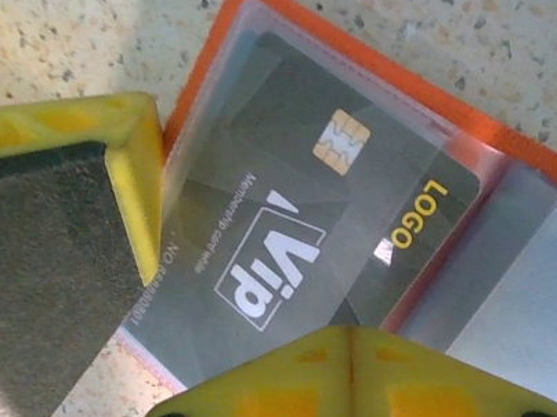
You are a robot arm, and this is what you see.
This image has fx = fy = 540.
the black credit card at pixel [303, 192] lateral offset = 1.0 centimetres to the left
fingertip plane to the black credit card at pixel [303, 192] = 3.3 centimetres
